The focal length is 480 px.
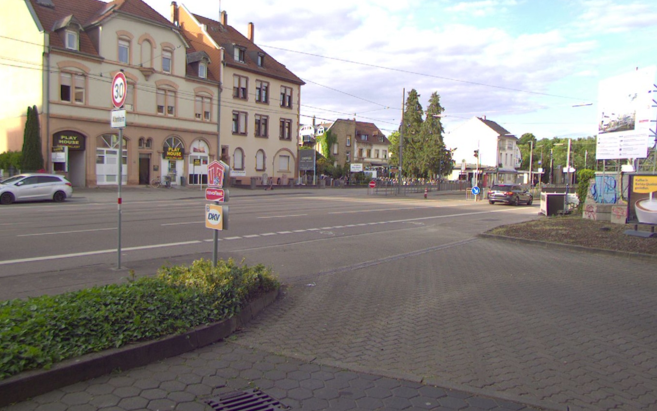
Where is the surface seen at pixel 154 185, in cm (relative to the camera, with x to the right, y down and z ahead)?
(-1355, -145, 3586)

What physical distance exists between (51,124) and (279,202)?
1820 centimetres

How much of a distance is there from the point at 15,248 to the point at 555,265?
10.8m

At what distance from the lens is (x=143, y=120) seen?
1454 inches

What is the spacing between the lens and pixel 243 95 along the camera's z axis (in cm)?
4641

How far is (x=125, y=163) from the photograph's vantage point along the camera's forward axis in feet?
119

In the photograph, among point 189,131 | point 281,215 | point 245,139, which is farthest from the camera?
point 245,139

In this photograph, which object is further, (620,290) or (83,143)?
(83,143)

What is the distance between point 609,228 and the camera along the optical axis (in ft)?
45.2

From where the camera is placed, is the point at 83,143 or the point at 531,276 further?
the point at 83,143

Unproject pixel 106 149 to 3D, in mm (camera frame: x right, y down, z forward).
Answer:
(-16990, -4066, 34912)

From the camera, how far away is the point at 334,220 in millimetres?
17834

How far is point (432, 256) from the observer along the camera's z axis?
34.4 feet

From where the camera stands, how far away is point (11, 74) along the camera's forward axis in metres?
32.7

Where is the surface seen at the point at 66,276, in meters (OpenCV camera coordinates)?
(-4.08, 1.07, 7.09)

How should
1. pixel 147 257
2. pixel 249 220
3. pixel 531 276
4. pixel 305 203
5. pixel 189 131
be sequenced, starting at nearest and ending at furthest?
pixel 531 276
pixel 147 257
pixel 249 220
pixel 305 203
pixel 189 131

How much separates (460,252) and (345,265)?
3197mm

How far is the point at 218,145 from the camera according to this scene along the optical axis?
144ft

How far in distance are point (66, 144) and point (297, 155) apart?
85.0 feet

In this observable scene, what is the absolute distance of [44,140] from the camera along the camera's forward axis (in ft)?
101

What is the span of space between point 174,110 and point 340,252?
108 ft

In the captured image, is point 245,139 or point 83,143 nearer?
point 83,143

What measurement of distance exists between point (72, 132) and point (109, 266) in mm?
29167
